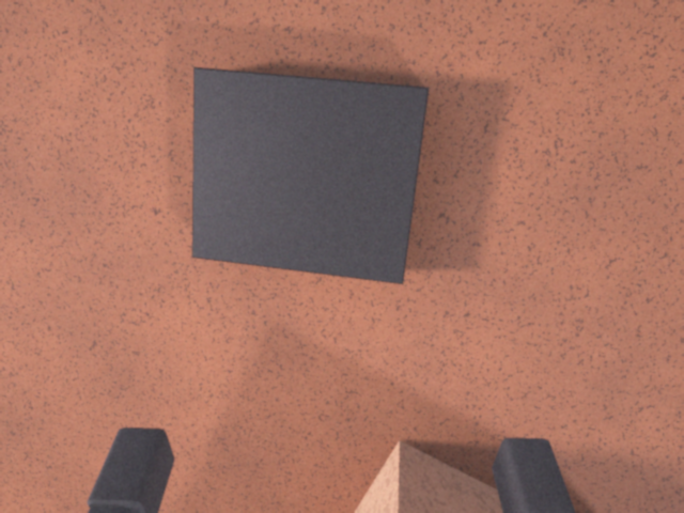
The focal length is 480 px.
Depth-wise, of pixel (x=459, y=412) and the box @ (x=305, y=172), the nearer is the box @ (x=305, y=172).
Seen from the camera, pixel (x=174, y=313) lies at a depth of 23.7 cm.
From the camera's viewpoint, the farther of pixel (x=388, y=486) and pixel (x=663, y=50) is pixel (x=388, y=486).
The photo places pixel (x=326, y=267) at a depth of 20.0 cm.
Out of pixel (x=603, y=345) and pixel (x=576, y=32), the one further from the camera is pixel (x=603, y=345).
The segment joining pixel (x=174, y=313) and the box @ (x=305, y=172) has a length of 10.2 cm.
